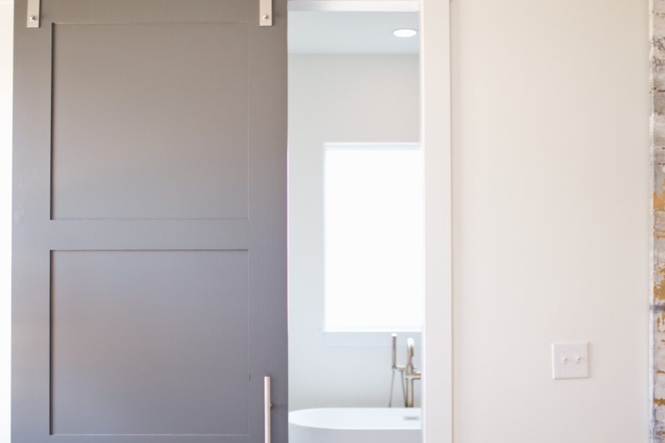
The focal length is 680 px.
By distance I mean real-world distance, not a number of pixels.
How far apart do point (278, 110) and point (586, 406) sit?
1.31 metres

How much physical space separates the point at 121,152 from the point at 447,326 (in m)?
1.13

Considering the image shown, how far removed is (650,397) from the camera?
2.05 meters

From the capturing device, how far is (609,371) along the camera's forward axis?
2.09 m

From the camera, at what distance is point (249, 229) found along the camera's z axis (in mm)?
2045

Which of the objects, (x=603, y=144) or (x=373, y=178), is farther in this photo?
(x=373, y=178)

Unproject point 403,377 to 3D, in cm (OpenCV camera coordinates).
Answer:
(43, 95, 409)

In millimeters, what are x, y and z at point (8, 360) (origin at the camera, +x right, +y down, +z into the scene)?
(-1002, 431, 2072)

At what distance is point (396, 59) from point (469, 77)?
224cm

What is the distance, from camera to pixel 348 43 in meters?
4.06

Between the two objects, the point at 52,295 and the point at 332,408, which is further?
the point at 332,408

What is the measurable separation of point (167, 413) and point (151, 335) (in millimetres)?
238

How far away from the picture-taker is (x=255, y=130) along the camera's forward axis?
207 centimetres

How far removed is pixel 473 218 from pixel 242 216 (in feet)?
2.33

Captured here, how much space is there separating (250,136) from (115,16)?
0.55 metres

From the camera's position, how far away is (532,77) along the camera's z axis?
213 centimetres

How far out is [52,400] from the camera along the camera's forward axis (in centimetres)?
201

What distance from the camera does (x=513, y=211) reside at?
2108 millimetres

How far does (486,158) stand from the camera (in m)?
2.11

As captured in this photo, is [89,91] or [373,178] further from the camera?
[373,178]

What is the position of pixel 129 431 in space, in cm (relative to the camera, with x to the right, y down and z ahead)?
(-61, 63, 201)
